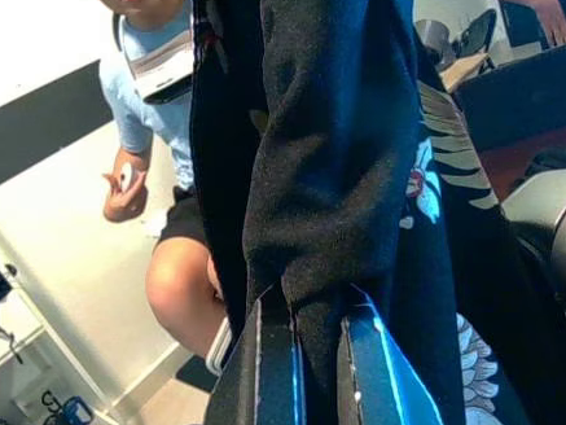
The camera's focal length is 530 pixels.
| pixel (557, 283)/pixel (172, 320) closer to camera | Pixel (557, 283) |
| lens-to-pixel (385, 135) distance | 10.7cm |
| dist pixel (172, 320) to pixel (292, 175) | 86.9cm |
| pixel (292, 175) depth (from camera) | 10.2cm |
